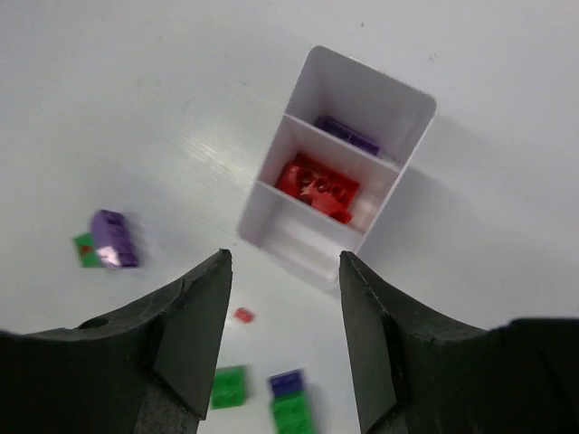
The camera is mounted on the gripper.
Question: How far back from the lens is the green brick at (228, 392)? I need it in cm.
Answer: 34.0 cm

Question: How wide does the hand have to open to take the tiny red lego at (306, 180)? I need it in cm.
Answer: 3.9 cm

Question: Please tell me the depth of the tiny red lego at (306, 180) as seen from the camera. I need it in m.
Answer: 0.335 m

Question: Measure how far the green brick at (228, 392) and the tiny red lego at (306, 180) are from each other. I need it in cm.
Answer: 21.7 cm

